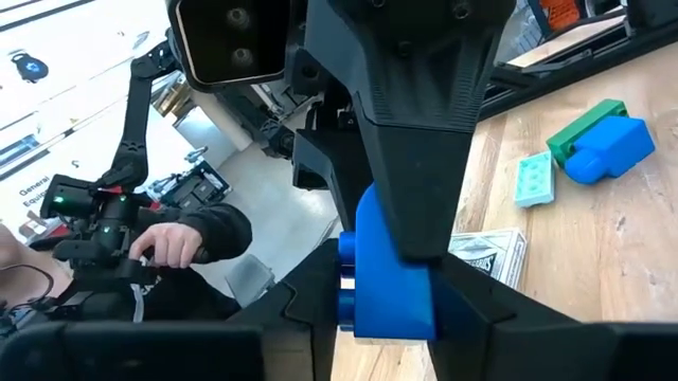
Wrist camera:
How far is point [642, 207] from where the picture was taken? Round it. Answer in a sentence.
It's 0.24 meters away.
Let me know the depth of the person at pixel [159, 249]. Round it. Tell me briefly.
Close to 0.51 meters.
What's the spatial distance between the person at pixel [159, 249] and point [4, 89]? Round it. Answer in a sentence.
My estimate is 4.04 meters.
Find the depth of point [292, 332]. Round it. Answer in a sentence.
Its depth is about 0.05 meters.
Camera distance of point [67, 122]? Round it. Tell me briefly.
3.50 meters or so.
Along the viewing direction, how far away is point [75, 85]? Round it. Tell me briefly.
Approximately 3.55 meters.
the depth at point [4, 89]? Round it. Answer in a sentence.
It's 3.15 meters away.
